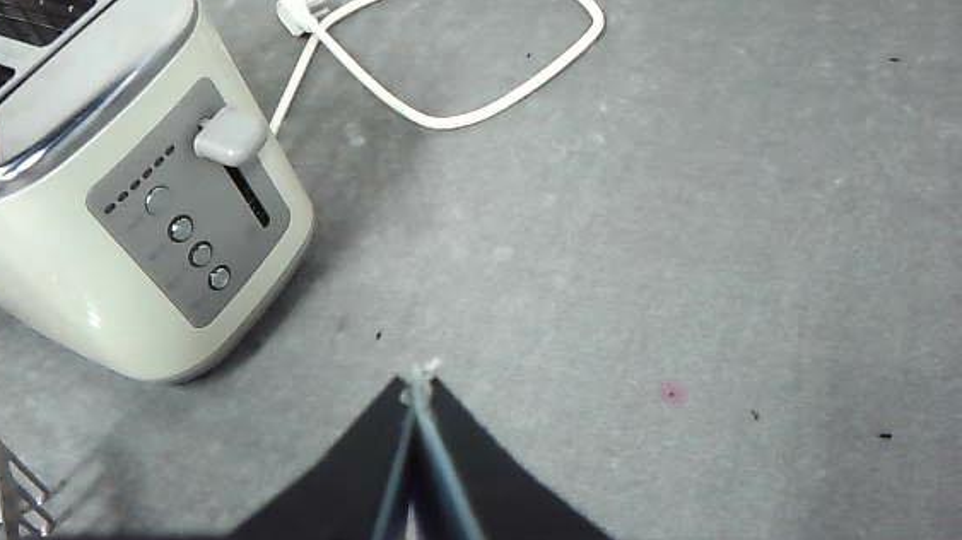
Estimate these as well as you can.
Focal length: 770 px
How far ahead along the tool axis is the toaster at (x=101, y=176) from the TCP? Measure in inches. 8 inches
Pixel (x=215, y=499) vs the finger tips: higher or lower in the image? Lower
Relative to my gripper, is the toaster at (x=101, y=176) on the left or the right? Left
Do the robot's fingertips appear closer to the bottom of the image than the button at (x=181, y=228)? Yes
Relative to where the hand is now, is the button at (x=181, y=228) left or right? Left
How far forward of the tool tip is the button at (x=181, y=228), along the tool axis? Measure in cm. 24 centimetres
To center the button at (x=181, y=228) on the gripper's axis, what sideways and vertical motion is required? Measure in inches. Left 5 inches, down 2 inches
